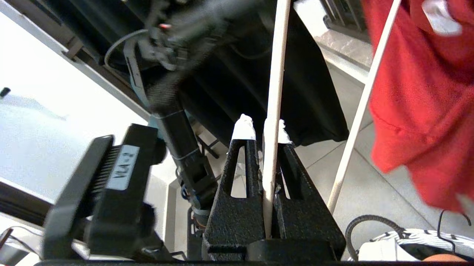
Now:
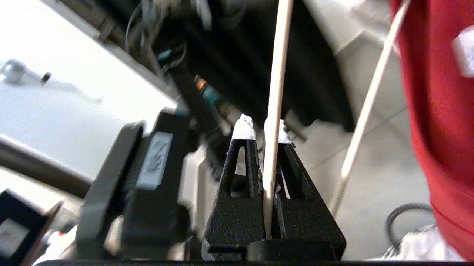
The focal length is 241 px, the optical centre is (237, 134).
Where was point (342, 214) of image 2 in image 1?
hidden
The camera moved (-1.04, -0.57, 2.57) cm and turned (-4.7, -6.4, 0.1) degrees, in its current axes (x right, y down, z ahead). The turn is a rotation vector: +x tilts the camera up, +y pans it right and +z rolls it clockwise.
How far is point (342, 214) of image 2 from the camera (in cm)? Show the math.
In image 1: hidden, so can't triangulate
Depth ≈ 98.3 cm
